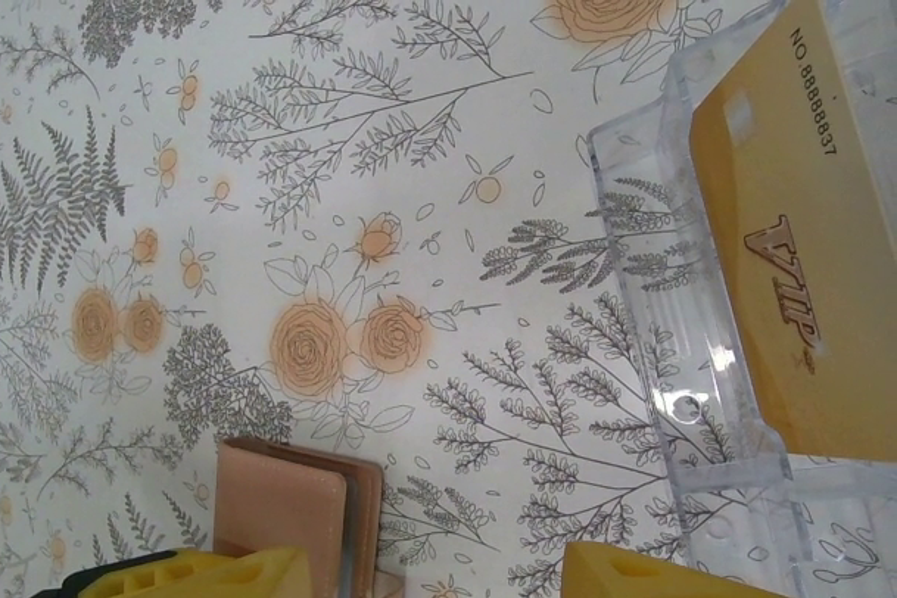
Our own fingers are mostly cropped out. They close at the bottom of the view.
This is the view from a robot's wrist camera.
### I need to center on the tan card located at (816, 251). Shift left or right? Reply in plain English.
For the tan card located at (816, 251), it's right.

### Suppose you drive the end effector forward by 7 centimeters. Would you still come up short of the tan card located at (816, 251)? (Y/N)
N.

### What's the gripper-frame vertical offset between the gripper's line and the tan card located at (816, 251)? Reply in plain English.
4.3 centimeters up in the wrist view.

